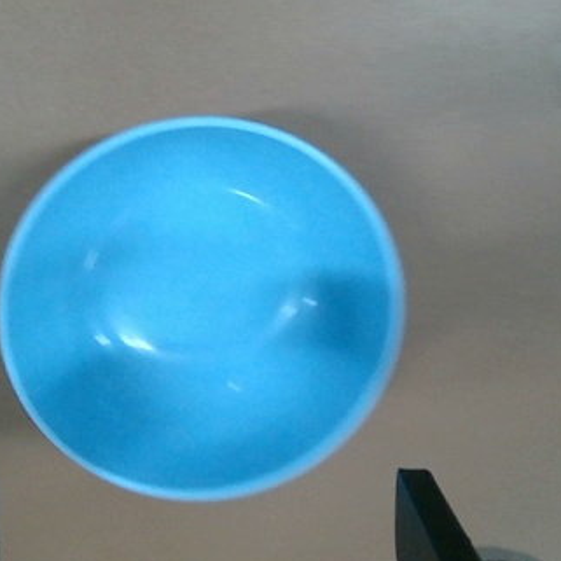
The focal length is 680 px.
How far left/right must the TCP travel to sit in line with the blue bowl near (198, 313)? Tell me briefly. 0.7 centimetres left, roughly.
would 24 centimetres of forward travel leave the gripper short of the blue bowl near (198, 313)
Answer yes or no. no
